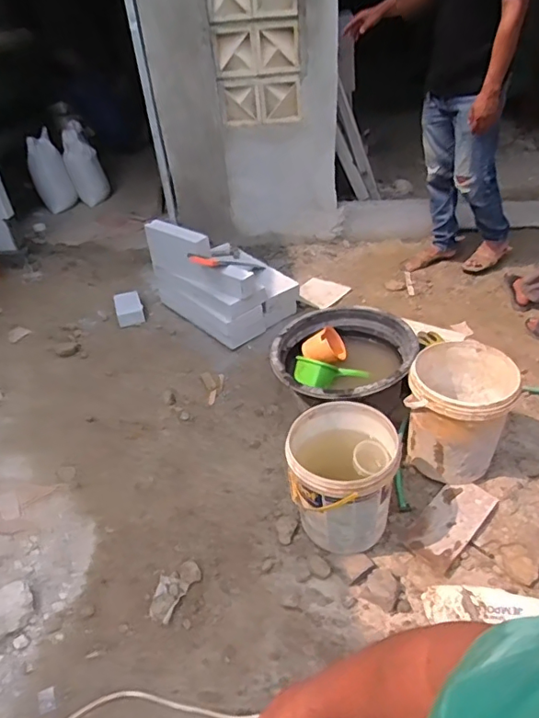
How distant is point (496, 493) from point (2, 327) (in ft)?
7.223

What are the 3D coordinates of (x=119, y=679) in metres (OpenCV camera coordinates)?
(-0.388, 0.829, 1.323)

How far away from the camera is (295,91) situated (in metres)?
2.372

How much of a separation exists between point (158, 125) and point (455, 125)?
132.6 cm

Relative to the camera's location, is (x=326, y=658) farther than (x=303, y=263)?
No

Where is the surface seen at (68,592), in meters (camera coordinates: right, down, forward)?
(-0.591, 0.687, 1.514)

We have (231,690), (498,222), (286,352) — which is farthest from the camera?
(498,222)

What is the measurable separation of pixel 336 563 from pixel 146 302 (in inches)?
61.68

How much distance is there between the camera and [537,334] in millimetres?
2115

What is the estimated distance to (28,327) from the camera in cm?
243.9

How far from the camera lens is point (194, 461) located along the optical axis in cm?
179.5

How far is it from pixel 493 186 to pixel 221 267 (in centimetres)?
120.3

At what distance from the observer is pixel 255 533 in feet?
5.369

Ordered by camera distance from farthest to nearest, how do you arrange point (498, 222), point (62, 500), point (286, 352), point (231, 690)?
1. point (498, 222)
2. point (286, 352)
3. point (62, 500)
4. point (231, 690)

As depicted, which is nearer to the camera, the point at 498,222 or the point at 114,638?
the point at 114,638

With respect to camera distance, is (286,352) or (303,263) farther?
(303,263)

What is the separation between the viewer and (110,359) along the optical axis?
2.252 meters

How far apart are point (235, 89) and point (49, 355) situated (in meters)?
1.447

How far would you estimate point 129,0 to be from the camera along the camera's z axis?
7.138ft

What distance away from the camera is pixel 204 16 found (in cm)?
220.5

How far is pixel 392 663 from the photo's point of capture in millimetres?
421

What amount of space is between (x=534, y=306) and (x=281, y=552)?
157.7 cm

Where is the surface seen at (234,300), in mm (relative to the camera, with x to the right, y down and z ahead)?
(-142, -235, 2091)
